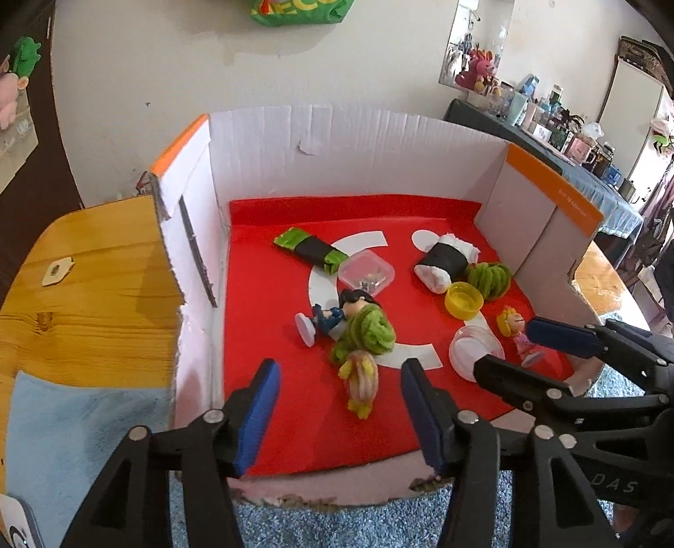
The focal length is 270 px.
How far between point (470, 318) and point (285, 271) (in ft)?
0.47

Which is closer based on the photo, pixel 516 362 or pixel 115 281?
pixel 516 362

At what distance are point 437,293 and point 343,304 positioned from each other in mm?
80

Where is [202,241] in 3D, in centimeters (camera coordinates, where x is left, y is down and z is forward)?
(8.3, -2.1, 15.5)

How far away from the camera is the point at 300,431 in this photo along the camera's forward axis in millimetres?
125

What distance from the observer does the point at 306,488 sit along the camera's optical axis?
0.275 ft

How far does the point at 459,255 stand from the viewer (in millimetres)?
214

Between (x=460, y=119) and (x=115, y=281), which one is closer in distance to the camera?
(x=115, y=281)

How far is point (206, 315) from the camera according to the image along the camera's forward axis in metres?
0.16

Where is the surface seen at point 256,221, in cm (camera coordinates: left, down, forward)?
(7.0, -4.7, 23.1)

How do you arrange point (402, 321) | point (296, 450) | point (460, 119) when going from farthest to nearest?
point (460, 119), point (402, 321), point (296, 450)

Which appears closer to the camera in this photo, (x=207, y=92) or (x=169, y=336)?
(x=169, y=336)

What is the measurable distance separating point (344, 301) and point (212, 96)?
1.10 meters

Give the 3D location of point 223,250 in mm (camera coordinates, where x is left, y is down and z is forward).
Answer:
(91, -20, 208)

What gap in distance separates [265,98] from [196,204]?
101.8 cm

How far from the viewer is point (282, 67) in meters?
0.81

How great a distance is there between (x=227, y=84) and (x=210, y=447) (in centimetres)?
115.9

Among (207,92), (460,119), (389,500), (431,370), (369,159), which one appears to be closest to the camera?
(389,500)

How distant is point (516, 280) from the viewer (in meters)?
0.23

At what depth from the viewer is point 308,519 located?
95mm

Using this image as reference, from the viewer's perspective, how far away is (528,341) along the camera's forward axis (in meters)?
0.16

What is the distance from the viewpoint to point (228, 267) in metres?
0.20

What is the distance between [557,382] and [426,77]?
1.26 m
